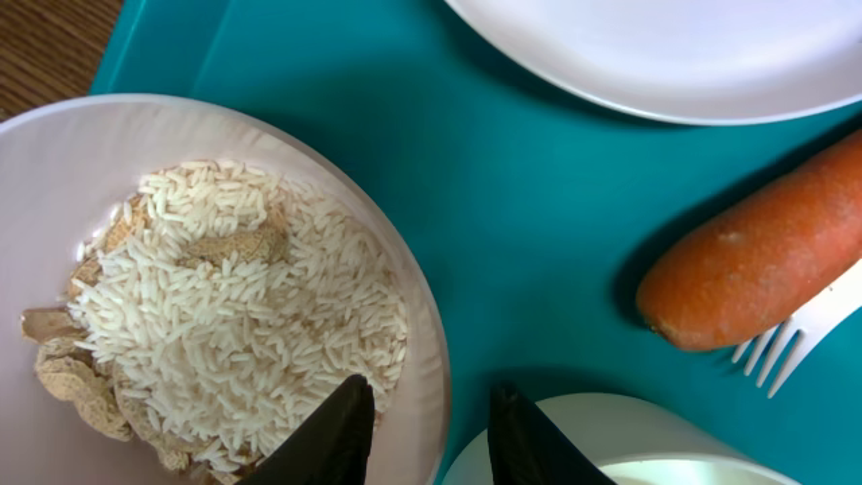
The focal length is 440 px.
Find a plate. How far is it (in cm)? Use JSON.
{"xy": [678, 61], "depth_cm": 11.9}
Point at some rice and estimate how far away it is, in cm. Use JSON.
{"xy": [237, 338], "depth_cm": 11.2}
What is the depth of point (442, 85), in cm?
12.5
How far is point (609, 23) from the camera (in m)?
0.118
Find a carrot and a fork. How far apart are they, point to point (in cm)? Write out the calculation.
Carrot: pixel (758, 260), depth: about 10.8 cm
Fork: pixel (837, 302), depth: about 12.7 cm
Gap across the image: about 4.0 cm
Depth gap = 12.7 - 10.8 = 1.9 cm
Straight-line distance = sqrt(gap across the image^2 + depth gap^2) = sqrt(4.0^2 + 1.9^2) = 4.4 cm
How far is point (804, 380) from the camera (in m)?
0.141
